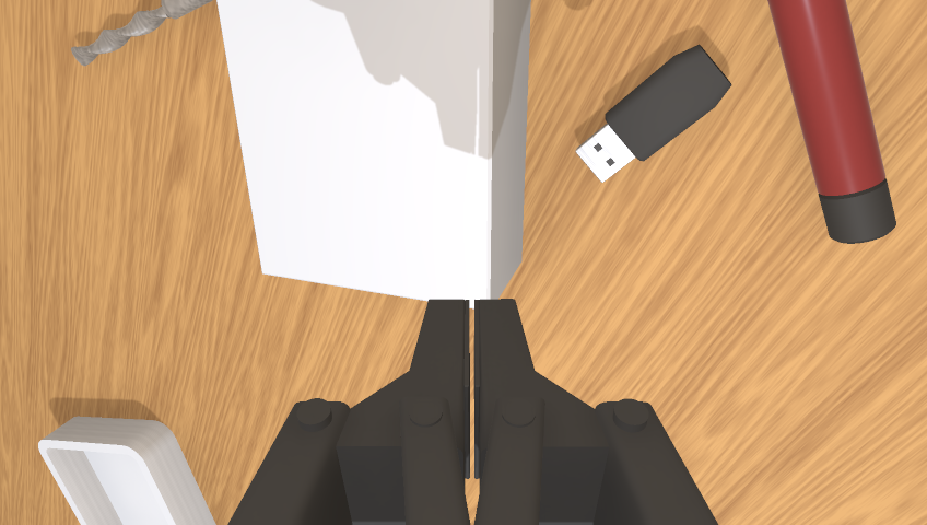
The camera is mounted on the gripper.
<question>Distance, please: fingertips to the tray at (x=119, y=476).
1: 20 inches
2: 7 inches
3: 33 inches
4: 12 inches</question>
<answer>4</answer>
<question>From the fingertips, how far forward (along the gripper axis) is the drill bit at (x=135, y=28)?
1: 3 inches
2: 5 inches</question>
<answer>2</answer>
<question>What's the straight-line gap from fingertip to the USB stick at (x=655, y=112)?
1: 3 inches
2: 5 inches
3: 7 inches</question>
<answer>1</answer>
<question>For alignment with the drill bit at (x=135, y=28), would you move the gripper left or right?
1: left
2: right</question>
<answer>1</answer>
